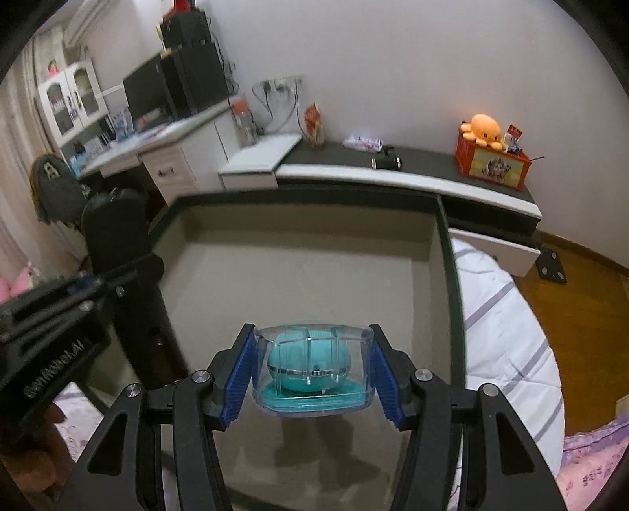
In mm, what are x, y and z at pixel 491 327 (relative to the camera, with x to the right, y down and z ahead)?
(148, 47, 152)

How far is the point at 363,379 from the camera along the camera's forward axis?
0.09 m

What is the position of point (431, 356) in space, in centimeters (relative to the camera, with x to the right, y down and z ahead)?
(8.6, 6.2, 15.0)

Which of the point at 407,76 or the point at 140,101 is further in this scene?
the point at 140,101

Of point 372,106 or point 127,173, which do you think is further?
point 127,173

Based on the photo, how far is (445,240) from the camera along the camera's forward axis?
15.6 cm

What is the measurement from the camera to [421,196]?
186mm

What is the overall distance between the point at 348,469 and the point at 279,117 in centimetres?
137.6

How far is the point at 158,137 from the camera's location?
767 mm

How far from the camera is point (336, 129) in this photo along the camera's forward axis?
3.563ft

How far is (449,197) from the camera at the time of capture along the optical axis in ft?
2.59

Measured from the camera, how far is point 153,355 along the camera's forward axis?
12.3cm

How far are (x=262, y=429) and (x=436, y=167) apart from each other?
3.577 ft

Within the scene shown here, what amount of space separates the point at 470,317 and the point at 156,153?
1.19 m

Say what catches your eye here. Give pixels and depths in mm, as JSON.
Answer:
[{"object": "white striped cloth", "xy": [506, 330], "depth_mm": 146}, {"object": "box", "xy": [299, 267], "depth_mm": 220}]

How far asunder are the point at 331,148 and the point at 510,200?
2.805 feet

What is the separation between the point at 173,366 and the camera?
136mm

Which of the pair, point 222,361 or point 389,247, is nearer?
point 222,361
